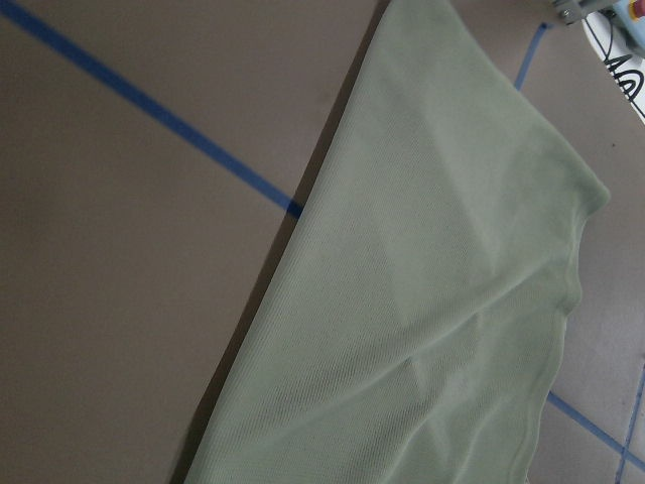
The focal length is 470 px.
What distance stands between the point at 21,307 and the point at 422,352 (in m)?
0.277

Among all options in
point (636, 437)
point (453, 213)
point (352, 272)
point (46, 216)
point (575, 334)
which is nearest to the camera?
point (46, 216)

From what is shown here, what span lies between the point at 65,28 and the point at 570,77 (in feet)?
1.667

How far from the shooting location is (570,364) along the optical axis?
1.675 ft

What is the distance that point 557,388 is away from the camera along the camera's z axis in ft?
1.628

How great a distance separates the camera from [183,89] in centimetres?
28.6

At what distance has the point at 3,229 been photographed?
0.233 meters

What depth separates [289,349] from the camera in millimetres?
319

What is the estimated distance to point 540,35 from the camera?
1.635 feet

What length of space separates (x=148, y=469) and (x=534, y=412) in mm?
369

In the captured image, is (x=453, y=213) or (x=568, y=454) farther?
(x=568, y=454)

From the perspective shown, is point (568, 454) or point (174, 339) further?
point (568, 454)

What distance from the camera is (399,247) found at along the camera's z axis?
377mm

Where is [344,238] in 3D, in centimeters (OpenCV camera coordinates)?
(1.6, -0.5, 34.7)

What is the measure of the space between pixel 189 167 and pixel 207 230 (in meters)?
0.039

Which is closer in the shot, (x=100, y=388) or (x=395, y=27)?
(x=100, y=388)

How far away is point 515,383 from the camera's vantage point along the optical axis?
0.447m

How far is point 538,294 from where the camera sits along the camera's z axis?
1.574 ft

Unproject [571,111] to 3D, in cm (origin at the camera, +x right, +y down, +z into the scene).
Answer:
(28.1, -15.1, 52.8)

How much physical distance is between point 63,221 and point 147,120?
0.243 ft

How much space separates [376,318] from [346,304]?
1.14 inches

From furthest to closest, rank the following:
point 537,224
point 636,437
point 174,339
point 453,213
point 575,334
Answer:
point 636,437 → point 575,334 → point 537,224 → point 453,213 → point 174,339

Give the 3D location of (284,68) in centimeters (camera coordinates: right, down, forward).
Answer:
(-2.7, -12.3, 32.5)
